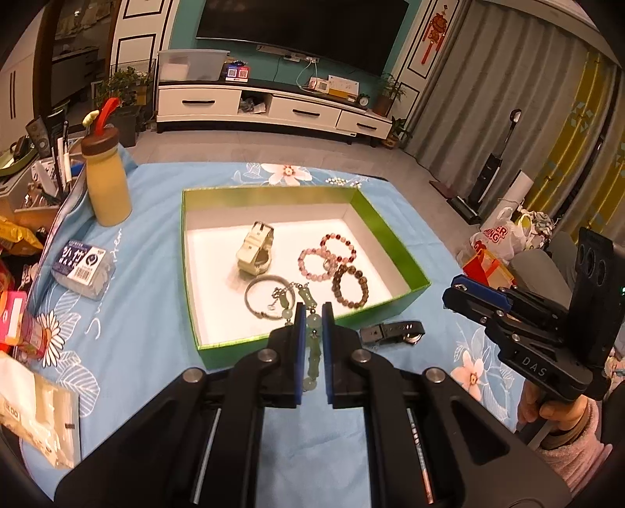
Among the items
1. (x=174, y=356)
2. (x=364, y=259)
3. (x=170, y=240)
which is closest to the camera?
(x=174, y=356)

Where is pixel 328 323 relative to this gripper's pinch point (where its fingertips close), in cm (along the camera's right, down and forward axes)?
(0.7, -0.2, -3.0)

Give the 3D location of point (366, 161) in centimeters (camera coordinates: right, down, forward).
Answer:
(45.6, -72.9, 190.9)

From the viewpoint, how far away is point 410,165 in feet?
7.438

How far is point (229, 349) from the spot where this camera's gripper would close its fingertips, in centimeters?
9.0

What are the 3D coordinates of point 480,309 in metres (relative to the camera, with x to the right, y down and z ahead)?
(0.125, 0.046, 0.142)

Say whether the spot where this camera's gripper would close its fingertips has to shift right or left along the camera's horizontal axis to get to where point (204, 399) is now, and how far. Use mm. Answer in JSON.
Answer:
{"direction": "left", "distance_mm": 35}

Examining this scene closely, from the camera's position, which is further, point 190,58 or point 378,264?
point 190,58

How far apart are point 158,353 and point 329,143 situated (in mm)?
2061

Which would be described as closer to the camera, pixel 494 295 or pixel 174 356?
pixel 494 295

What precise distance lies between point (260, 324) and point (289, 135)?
1876 millimetres

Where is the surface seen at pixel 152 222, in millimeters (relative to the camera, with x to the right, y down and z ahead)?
(-238, -37, 299)

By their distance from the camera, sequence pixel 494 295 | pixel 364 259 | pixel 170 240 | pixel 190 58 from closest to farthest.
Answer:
pixel 494 295, pixel 170 240, pixel 364 259, pixel 190 58

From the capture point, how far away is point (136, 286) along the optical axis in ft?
0.754

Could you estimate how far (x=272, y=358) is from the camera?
0.078 meters

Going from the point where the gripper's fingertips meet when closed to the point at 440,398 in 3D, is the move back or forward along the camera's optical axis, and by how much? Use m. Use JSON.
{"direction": "back", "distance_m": 0.077}

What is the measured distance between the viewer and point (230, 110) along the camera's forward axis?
1440mm

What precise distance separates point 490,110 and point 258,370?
2574 mm

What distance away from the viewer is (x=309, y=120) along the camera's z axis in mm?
1741

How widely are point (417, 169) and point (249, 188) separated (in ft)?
7.897

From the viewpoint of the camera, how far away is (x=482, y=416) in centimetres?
4.2

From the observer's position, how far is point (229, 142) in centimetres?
147.1

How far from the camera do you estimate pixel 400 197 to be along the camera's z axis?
0.593 metres

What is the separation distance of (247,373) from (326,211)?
1.157ft

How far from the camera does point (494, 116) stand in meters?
1.480

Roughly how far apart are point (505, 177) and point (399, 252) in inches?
83.36

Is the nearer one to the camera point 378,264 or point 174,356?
point 174,356
